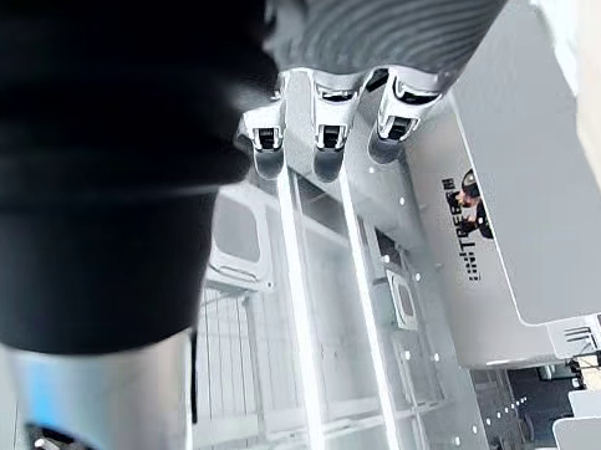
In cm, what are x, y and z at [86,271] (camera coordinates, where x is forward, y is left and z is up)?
(6.0, 3.6, -0.8)

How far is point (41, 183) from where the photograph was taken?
0.056 m

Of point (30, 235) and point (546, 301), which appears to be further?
point (546, 301)

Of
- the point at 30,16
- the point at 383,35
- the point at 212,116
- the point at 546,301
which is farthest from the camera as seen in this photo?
the point at 546,301

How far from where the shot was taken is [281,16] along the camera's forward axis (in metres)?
0.078

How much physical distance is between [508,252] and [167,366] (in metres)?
1.176

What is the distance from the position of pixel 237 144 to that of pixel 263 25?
0.92 inches

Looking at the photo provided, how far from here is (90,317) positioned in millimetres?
61

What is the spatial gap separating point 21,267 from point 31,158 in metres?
0.018

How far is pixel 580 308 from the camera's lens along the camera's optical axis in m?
0.952

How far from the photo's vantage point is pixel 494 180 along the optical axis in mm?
1173

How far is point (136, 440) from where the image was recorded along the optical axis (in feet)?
0.206

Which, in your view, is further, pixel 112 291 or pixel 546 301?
pixel 546 301

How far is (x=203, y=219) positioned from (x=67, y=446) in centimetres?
5.0

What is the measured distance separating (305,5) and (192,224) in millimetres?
51

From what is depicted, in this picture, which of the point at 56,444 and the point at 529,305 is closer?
the point at 56,444

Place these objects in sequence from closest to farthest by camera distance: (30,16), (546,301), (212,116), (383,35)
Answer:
1. (30,16)
2. (212,116)
3. (383,35)
4. (546,301)

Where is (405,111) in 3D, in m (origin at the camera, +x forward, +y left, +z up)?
(0.113, -0.029, 0.032)

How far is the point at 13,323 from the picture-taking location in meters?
0.061

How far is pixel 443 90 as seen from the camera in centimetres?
9.7

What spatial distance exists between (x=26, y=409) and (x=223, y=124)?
0.067 m

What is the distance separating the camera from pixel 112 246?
6.2 cm

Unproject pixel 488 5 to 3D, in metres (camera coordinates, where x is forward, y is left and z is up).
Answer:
(0.084, -0.037, 0.044)
